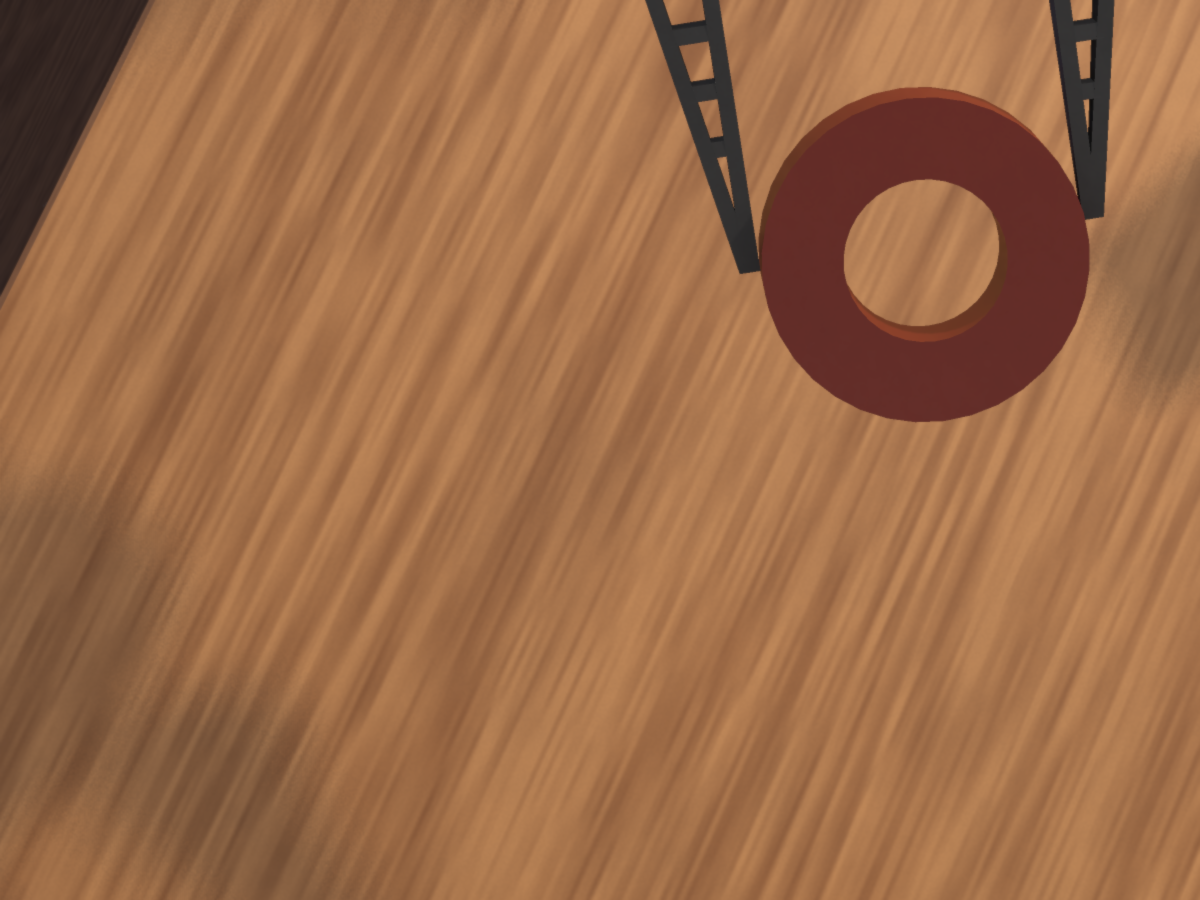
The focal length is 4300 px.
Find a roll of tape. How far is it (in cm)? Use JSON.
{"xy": [963, 345], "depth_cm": 84.1}
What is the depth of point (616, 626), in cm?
100.9
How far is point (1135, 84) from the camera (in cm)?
104.4
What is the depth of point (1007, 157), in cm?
83.4
